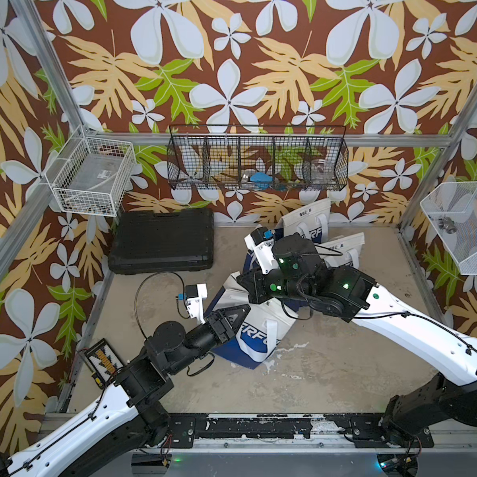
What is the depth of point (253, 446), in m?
0.75
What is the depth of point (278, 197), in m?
1.16
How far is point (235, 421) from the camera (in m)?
0.78
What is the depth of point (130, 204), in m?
1.19
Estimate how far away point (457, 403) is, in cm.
43.7
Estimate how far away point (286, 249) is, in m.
0.48
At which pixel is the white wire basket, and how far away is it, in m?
(95, 183), 0.848 m
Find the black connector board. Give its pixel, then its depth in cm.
(104, 361), 85.3 cm
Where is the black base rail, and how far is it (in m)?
(183, 430), 0.756 m
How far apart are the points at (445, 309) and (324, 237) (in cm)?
49.3
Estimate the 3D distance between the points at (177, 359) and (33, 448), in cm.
24.4
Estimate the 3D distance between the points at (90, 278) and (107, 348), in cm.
26.7
